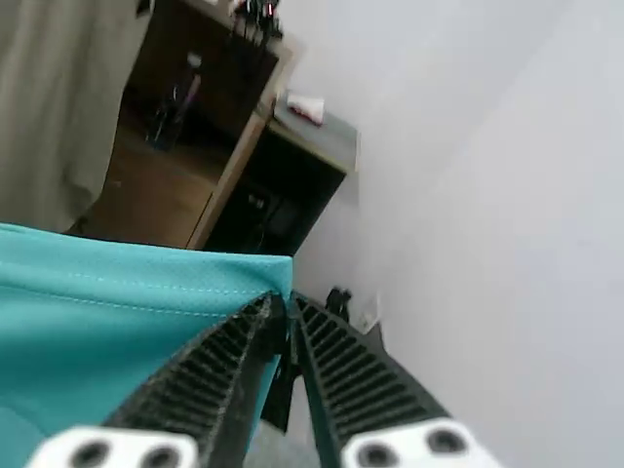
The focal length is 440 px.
| camera-nearest of the point at (450, 433) and the point at (398, 20) | The point at (450, 433) |
| the point at (465, 97)–the point at (450, 433) distance | 1.35 metres |
| range delta the point at (373, 244) minus the point at (619, 376) | 0.86 metres |
| direct distance the point at (341, 128)–the point at (398, 20) | 0.34 metres |
| 3D distance between the point at (619, 376) and the point at (373, 244) | 0.90 metres |
| the point at (341, 128) distance to camera | 1.36 metres |
| the point at (465, 97) distance from lens | 1.28 metres |
| the point at (450, 105) z distance from camera | 1.30 metres |
